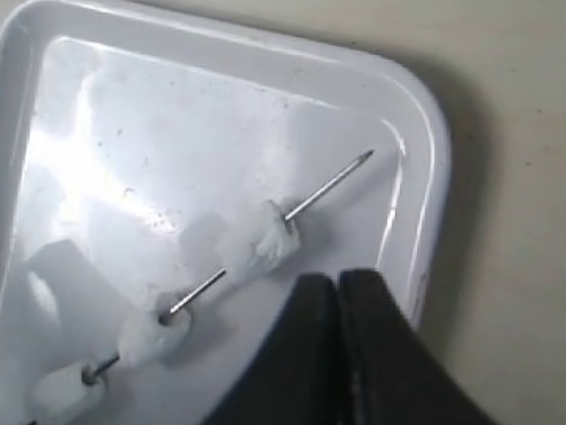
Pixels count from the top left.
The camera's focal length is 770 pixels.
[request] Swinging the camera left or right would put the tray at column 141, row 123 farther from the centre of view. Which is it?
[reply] Right
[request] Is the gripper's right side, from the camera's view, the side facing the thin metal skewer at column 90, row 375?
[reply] No
